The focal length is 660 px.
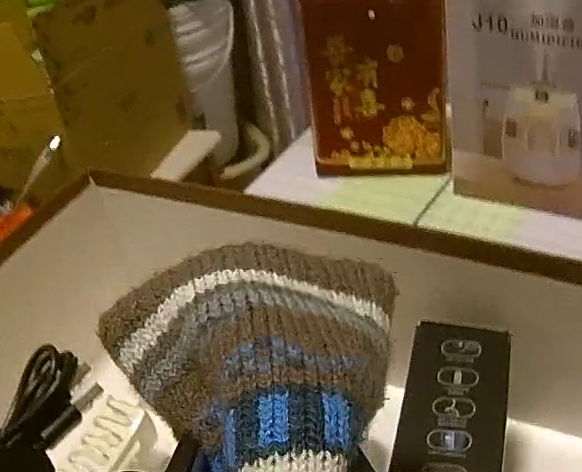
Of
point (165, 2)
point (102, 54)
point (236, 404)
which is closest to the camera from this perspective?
point (236, 404)

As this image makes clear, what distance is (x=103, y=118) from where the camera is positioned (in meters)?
1.126

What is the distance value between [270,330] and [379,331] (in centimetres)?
2.6

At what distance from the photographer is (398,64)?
476mm

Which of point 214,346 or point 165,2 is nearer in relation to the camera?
point 214,346

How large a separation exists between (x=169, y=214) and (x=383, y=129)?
213mm

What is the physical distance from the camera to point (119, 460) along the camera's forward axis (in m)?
0.305

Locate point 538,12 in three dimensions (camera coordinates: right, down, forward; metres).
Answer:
(0.157, -0.144, 0.387)

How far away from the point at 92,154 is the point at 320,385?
1.056 meters

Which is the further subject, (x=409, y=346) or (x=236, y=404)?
(x=409, y=346)

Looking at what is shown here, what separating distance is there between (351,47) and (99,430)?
0.319m

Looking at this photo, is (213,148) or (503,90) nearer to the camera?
(503,90)

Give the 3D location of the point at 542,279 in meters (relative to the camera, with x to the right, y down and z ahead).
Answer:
(0.107, 0.017, 0.270)

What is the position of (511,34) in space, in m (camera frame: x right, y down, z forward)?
(0.143, -0.133, 0.405)

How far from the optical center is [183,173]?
128.5cm

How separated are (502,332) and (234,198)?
0.485ft

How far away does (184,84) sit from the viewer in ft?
4.548

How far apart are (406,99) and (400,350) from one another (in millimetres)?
224

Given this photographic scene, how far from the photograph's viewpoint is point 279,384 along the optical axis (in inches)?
4.63

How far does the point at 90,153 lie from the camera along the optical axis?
1096 mm

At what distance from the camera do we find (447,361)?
27.7 cm

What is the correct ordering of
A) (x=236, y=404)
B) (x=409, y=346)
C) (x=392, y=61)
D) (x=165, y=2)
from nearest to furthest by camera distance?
1. (x=236, y=404)
2. (x=409, y=346)
3. (x=392, y=61)
4. (x=165, y=2)

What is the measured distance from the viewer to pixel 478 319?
0.303m
